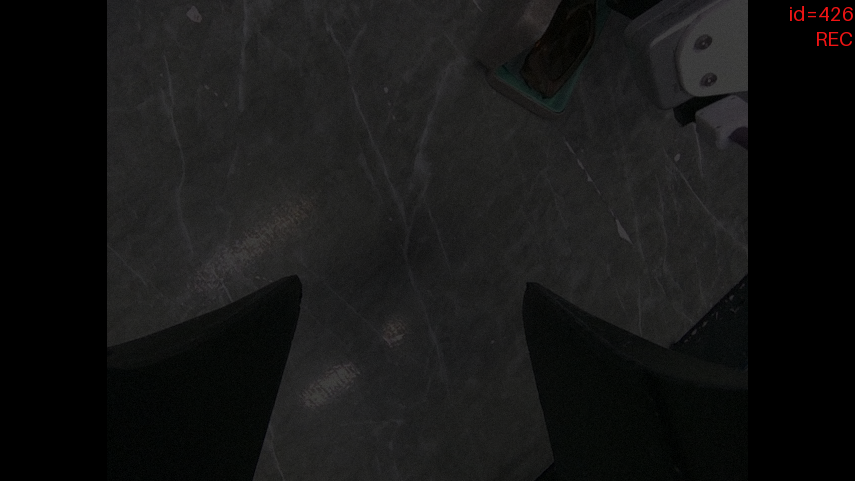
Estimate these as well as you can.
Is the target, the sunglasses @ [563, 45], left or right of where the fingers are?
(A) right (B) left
A
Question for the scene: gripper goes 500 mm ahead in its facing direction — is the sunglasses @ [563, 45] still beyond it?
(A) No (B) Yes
A
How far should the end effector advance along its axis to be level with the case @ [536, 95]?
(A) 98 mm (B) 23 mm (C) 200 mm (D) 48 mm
C
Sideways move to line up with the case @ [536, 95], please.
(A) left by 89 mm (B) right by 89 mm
B
